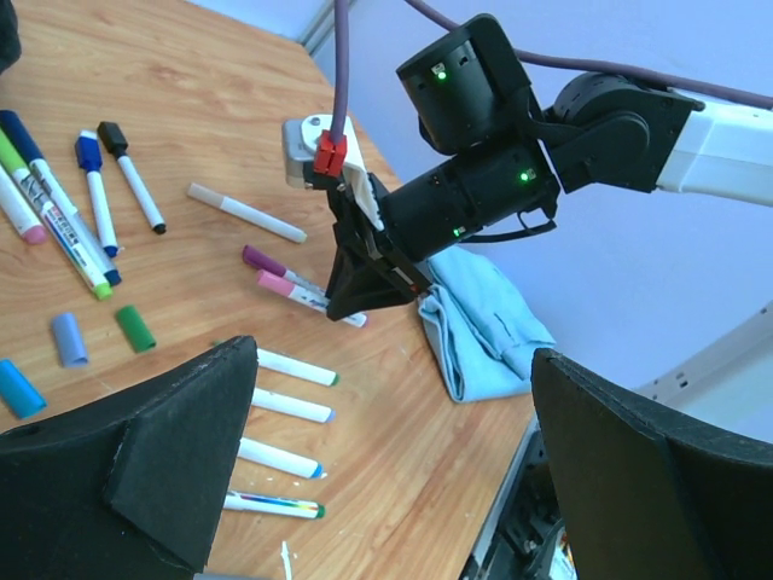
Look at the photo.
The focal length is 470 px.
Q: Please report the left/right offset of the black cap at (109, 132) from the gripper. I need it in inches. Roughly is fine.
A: About 9 in left, I think.
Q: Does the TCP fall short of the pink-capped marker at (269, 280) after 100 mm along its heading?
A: yes
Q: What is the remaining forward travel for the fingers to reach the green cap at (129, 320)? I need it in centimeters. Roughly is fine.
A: About 9 cm, forward only.
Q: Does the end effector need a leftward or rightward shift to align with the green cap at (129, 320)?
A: left
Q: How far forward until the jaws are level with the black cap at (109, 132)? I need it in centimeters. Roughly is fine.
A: Something like 25 cm.
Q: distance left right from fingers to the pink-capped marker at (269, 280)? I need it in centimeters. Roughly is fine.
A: 10 cm left to line up with the pink-capped marker at (269, 280).
